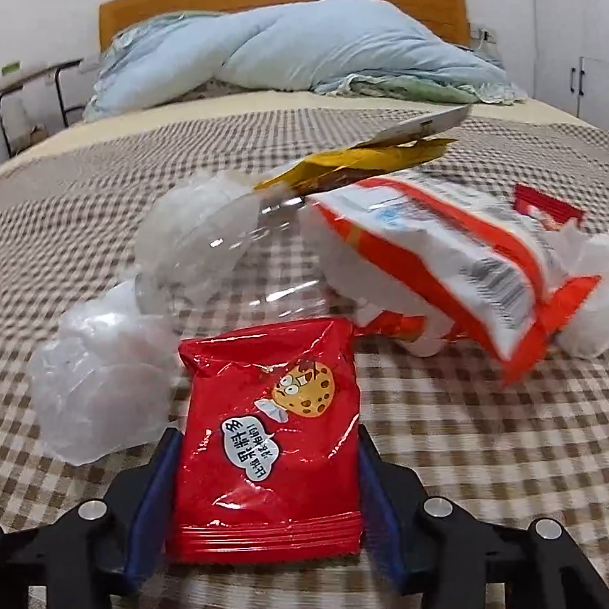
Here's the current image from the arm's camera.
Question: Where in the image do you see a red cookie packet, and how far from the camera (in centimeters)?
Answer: column 269, row 448, 11 cm

